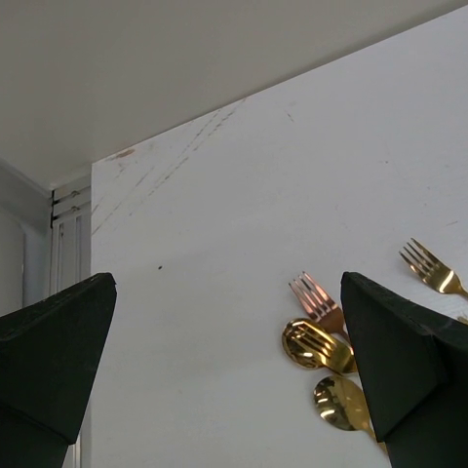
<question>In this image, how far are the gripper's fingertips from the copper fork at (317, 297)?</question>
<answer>Around 22.9cm to the copper fork at (317, 297).</answer>
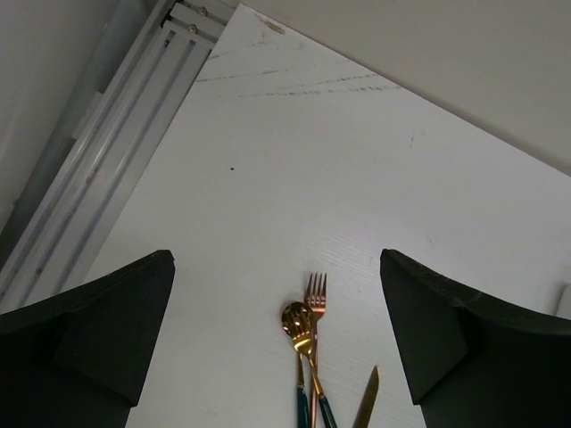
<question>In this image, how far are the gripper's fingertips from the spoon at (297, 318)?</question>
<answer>Around 28.4cm to the spoon at (297, 318).</answer>
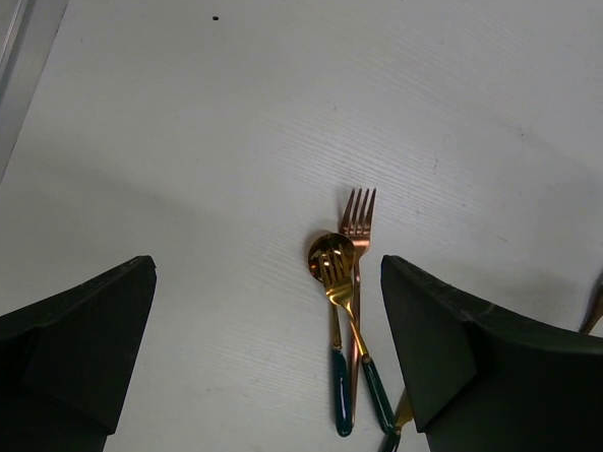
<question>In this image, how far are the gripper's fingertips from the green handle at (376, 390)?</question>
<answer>Around 25.5cm to the green handle at (376, 390).</answer>
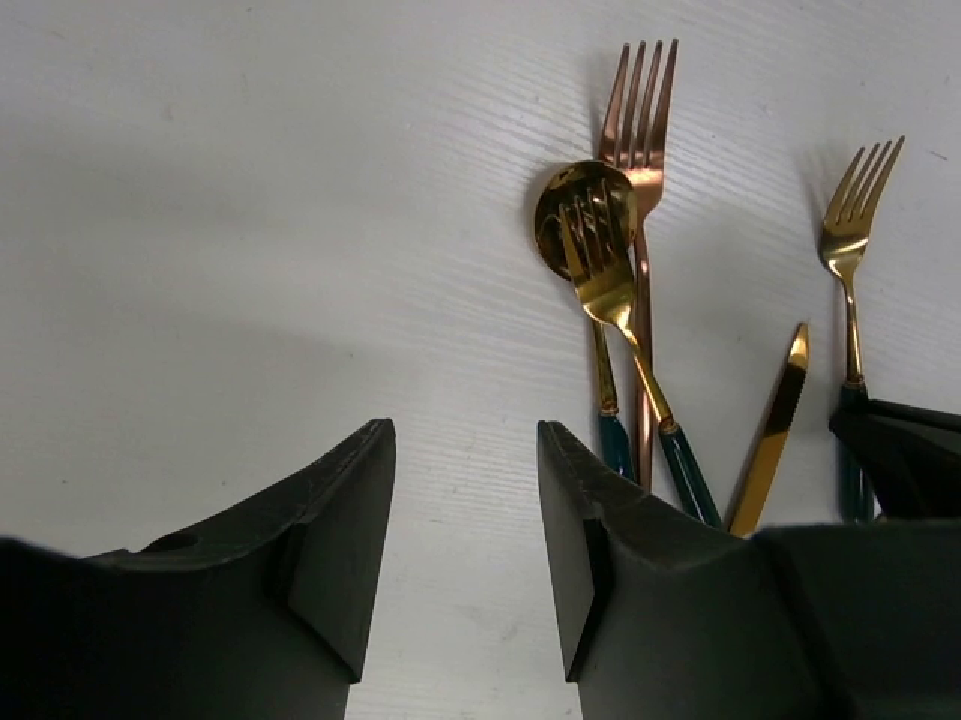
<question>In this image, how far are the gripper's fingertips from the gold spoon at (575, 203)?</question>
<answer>Around 10.4cm to the gold spoon at (575, 203).</answer>
